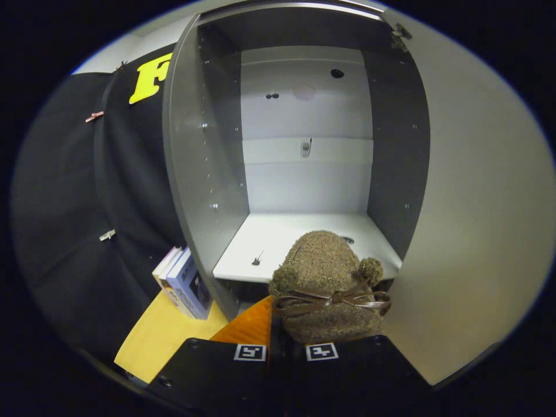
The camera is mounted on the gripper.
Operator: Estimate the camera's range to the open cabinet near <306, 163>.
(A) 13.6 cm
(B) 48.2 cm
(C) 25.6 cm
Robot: B
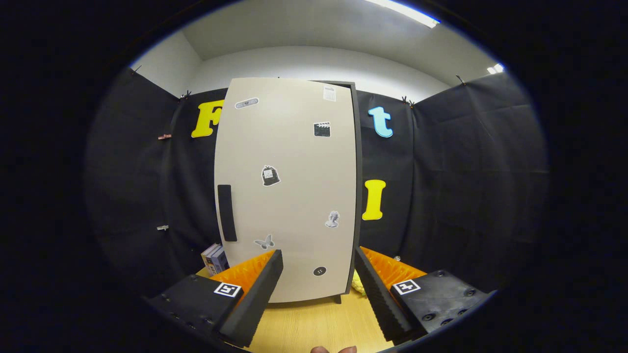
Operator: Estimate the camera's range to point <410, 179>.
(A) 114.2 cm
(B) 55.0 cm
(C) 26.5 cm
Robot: A
